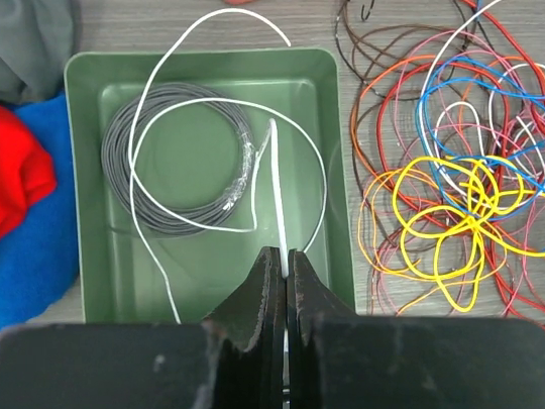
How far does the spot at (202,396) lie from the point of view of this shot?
3.3 cm
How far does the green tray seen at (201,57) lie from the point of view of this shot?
27.5 cm
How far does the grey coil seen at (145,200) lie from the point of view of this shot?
31.4 cm
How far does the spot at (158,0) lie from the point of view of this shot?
32.4 cm
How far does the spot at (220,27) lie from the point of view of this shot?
32.9 cm
